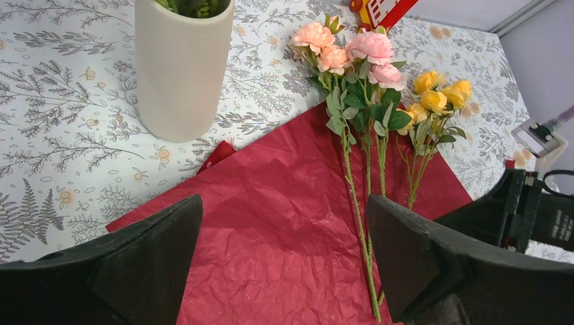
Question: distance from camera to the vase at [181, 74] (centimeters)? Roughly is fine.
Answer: Approx. 26 centimetres.

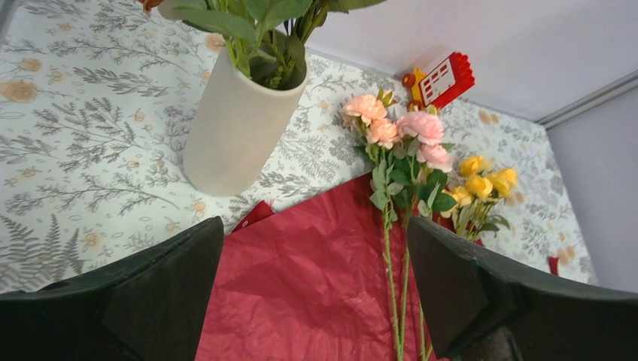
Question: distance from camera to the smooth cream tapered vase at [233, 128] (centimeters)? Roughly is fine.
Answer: Approx. 28 centimetres.

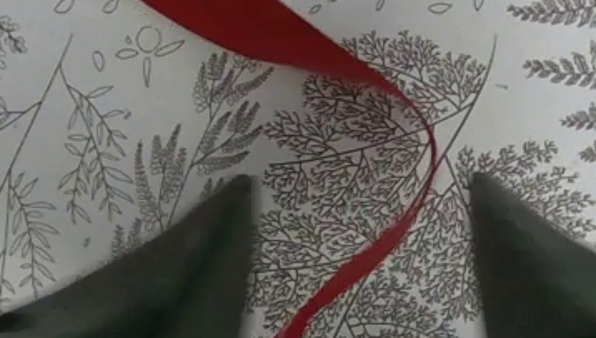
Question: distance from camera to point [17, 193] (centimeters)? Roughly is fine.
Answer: Approx. 24 centimetres.

